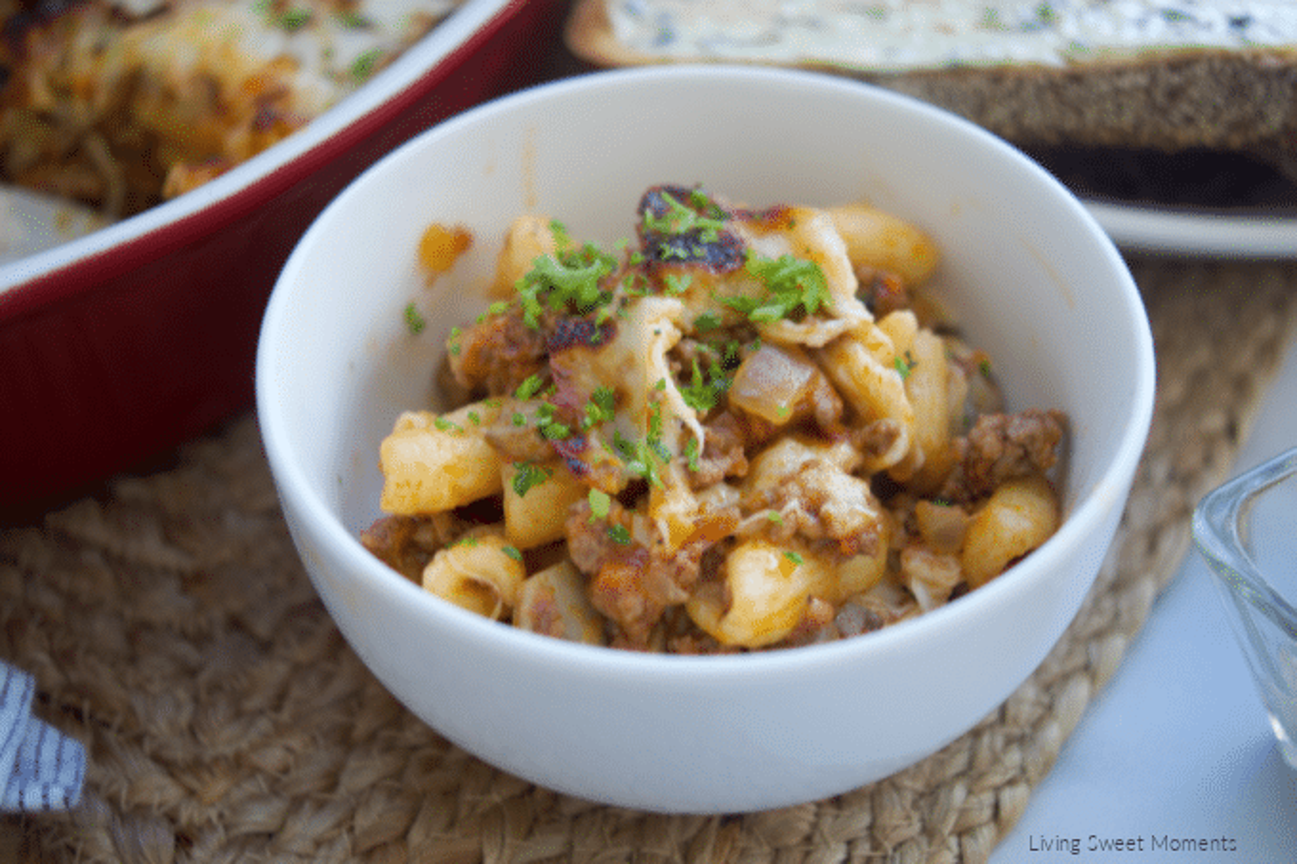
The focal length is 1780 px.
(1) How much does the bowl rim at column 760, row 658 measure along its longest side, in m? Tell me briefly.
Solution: Somewhere around 0.126 m.
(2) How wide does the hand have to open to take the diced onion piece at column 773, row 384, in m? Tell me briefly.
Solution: About 0.012 m, judging by the image.
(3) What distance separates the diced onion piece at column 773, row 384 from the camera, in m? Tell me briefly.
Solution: 0.282 m from the camera.
